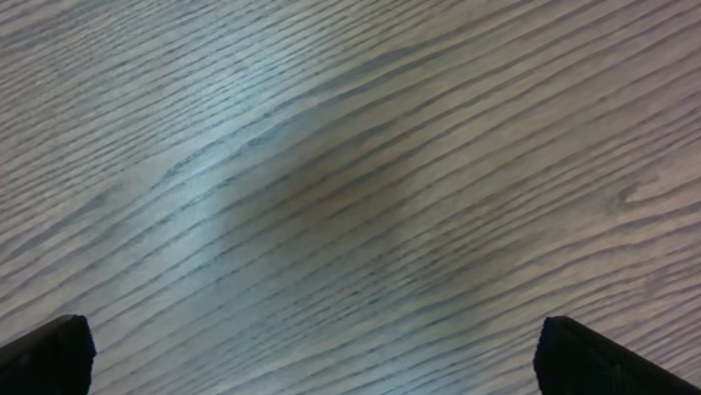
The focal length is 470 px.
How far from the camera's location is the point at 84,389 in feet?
0.301

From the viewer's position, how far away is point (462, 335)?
0.866 feet

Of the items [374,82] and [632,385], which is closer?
[632,385]

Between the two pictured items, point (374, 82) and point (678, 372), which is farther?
point (678, 372)

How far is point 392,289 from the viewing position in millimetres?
255

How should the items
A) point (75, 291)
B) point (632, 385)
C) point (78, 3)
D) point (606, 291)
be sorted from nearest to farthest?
1. point (632, 385)
2. point (78, 3)
3. point (75, 291)
4. point (606, 291)

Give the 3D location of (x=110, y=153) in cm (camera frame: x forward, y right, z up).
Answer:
(22.5, -12.2, 2.2)

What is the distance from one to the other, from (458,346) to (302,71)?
0.555 ft

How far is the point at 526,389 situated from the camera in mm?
274

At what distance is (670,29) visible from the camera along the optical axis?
10.01 inches

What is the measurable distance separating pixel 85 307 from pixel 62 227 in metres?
0.044

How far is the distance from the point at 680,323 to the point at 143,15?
333 millimetres

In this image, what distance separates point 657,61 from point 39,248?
0.337 m

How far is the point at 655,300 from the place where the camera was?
0.907 feet

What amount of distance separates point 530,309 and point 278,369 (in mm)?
141

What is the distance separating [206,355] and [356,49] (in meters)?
0.178

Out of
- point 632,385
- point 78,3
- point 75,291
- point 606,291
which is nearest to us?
point 632,385

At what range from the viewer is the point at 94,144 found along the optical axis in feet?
0.734

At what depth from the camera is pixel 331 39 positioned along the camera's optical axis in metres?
0.231

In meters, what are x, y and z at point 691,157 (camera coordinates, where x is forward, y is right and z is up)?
(0.267, 0.182, 0.022)

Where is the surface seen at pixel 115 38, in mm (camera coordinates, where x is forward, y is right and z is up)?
(218, -117, 79)

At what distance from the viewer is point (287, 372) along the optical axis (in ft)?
0.834
